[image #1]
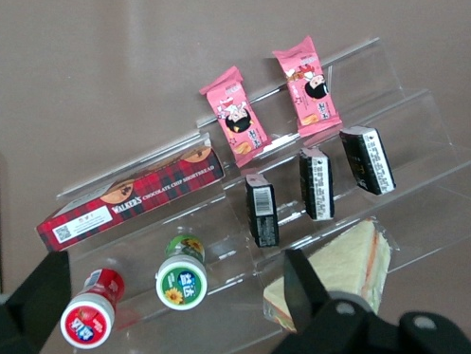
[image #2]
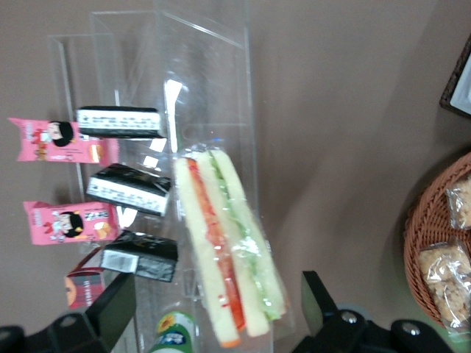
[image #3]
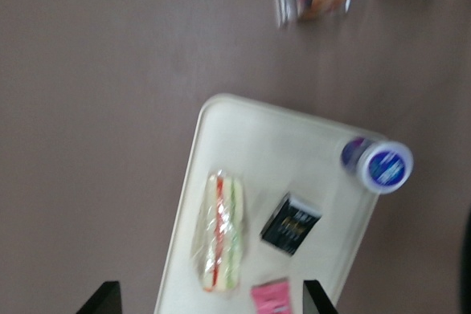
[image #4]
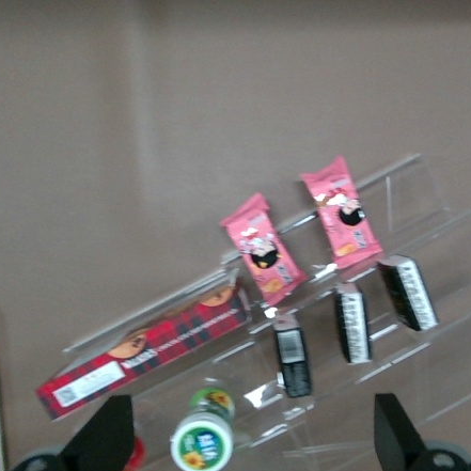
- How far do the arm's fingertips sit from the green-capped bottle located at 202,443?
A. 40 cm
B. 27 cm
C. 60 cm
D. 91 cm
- B
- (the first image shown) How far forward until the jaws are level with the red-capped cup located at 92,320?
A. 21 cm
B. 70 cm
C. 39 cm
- A
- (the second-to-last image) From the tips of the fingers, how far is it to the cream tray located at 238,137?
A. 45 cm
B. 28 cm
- B
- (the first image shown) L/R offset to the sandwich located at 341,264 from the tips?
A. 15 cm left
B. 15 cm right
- B
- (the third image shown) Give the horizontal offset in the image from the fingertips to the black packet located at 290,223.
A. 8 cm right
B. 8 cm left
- A
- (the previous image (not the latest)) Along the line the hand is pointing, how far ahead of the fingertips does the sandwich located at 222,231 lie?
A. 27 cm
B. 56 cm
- A
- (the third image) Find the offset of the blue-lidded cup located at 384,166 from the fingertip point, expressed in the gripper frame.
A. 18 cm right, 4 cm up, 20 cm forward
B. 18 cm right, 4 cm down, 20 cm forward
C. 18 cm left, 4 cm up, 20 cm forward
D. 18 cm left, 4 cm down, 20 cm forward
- A
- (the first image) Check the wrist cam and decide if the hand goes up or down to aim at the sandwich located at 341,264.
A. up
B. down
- B
